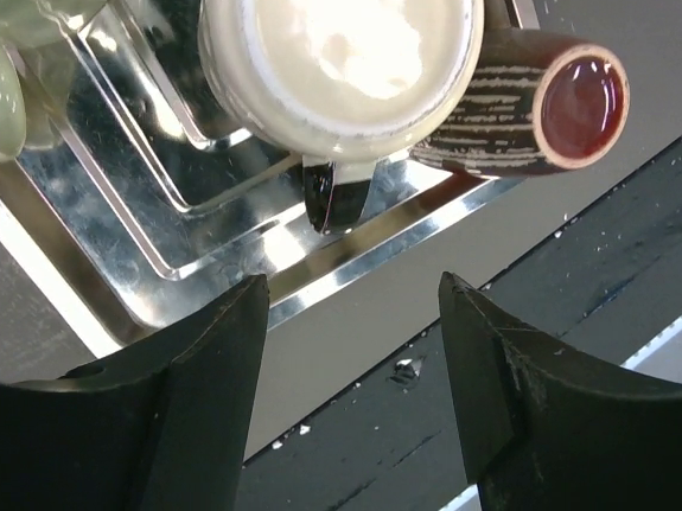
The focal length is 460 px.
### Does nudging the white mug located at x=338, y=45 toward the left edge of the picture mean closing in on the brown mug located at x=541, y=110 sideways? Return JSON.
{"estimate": "no"}

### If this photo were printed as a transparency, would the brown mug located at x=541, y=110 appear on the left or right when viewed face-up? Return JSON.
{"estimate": "right"}

